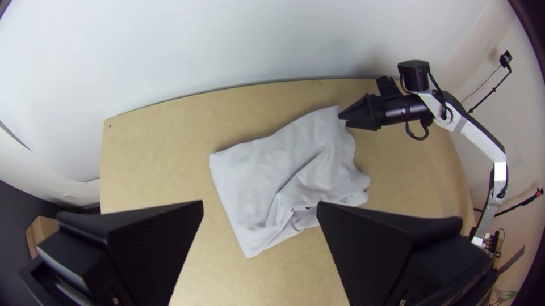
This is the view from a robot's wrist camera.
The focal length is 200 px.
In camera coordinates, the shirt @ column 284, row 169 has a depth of 36.4 centimeters.
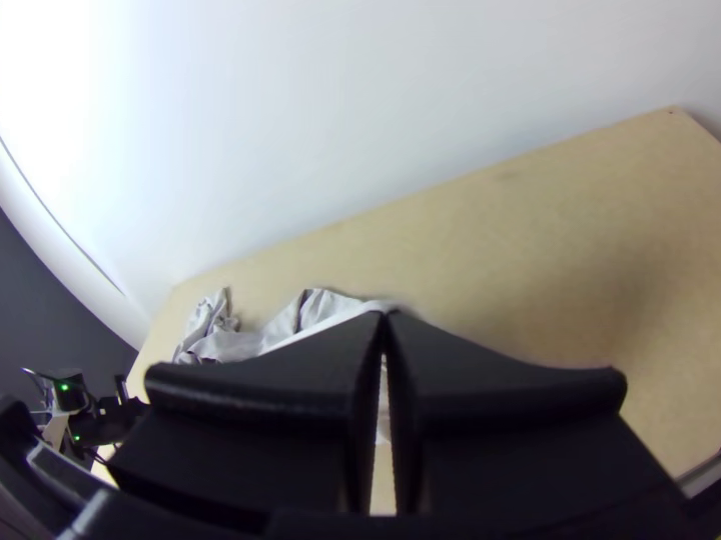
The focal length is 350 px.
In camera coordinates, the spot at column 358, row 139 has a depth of 51.3 centimeters.
